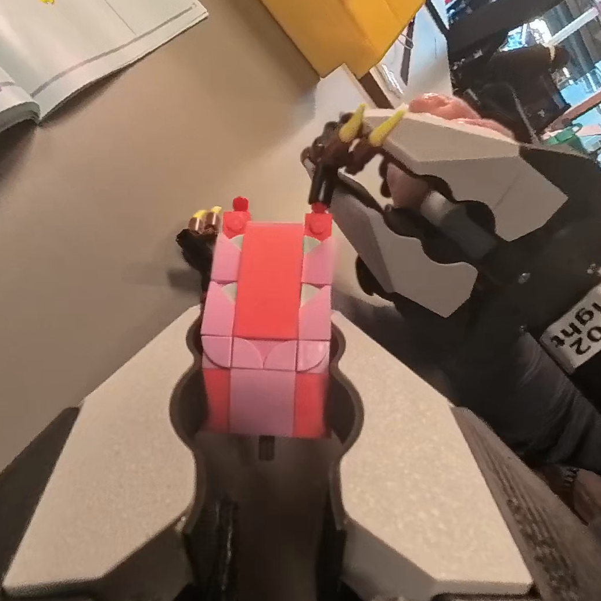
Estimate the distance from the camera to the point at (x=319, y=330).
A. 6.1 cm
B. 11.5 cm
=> B
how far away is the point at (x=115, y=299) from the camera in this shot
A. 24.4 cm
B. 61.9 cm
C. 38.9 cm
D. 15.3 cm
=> D
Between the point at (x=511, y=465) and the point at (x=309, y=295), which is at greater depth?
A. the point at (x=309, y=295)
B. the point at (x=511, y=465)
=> A
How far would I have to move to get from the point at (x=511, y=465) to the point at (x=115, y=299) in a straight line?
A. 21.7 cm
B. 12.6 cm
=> B
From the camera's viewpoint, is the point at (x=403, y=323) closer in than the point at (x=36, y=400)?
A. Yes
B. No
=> B
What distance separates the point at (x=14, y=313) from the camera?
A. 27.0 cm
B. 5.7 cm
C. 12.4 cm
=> C
